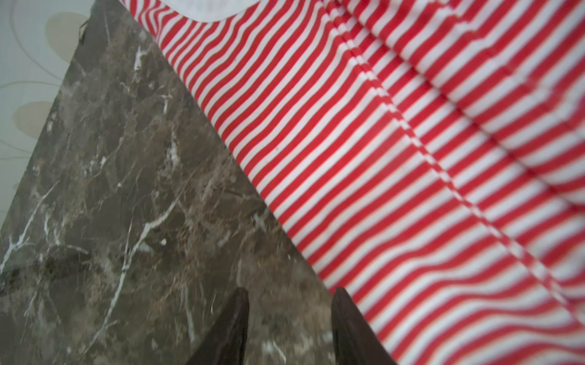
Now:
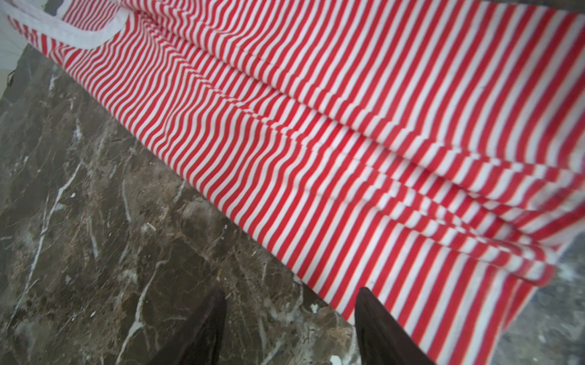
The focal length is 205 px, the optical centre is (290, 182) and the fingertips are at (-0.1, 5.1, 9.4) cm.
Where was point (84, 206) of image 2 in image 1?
[179, 266]
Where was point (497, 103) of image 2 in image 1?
out of view
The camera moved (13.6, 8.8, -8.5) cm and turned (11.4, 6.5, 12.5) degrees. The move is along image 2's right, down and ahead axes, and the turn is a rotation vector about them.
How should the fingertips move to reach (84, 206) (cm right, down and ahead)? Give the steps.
Match in image 1: (179, 266)
Lens distortion: small
With the camera's turn undone = (179, 266) rotated by (-11.4, -6.5, -12.5) degrees = (160, 358)
Shift in y = 358 - 206 = 152 px
Pixels from centre = 358 - 182 = 176 px
Depth = (focal length * move down - pixels from centre * move ahead) / shift = (205 * 8.8 - 176 * (-8.5)) / 152 = (1804 - (-1496)) / 152 = 3300 / 152 = 21.7 cm
Right of the camera ~ -21.8 cm
Down from the camera ~ 2.3 cm
From the fingertips = (right, down, depth) - fingertips = (-21.8, 2.3, 21.7) - (-0.1, 5.1, 9.4) = (-21.7, -2.8, 12.3) cm
Between the fingers? no
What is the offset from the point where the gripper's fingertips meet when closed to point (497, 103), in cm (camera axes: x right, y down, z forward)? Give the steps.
Match in image 1: out of view, so can't triangulate
Estimated depth ~ 12.5 cm
Right of the camera ~ 12.7 cm
Down from the camera ~ -4.5 cm
From the fingertips = (right, down, depth) - fingertips = (12.7, -4.5, 12.5) - (-0.1, 5.1, 9.4) = (12.8, -9.6, 3.1) cm
Between the fingers? no
